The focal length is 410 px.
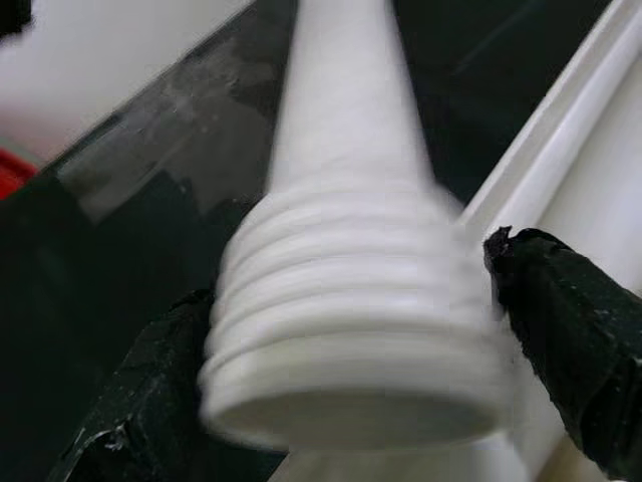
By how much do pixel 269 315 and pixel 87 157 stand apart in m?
0.185

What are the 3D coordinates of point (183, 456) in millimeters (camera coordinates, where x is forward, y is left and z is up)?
(65, 22, -35)

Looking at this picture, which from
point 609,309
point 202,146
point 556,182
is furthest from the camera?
point 202,146

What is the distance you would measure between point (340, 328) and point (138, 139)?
18.2cm

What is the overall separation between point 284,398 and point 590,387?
0.156 feet

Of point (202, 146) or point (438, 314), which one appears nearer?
point (438, 314)

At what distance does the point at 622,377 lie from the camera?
0.194ft

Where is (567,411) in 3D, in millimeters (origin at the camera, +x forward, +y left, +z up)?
(70, -42, -30)

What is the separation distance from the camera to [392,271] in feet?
0.209

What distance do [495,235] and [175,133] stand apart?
0.157 metres

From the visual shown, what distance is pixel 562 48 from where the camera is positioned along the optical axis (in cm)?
15.8

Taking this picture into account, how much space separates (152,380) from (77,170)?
17.6 centimetres

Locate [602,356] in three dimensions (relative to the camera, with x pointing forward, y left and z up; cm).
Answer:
(6.1, -4.2, -1.8)

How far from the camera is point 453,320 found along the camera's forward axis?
0.215 feet

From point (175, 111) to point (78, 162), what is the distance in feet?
0.180

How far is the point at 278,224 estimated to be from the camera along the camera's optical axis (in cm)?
7.5

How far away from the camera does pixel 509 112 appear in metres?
0.150

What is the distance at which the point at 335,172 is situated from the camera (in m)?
0.083

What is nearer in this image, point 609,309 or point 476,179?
point 609,309

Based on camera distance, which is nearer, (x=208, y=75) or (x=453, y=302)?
(x=453, y=302)

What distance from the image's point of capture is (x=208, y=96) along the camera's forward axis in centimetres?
20.2

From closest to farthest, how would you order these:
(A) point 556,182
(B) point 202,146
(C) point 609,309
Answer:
1. (C) point 609,309
2. (A) point 556,182
3. (B) point 202,146

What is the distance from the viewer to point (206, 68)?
0.700 ft
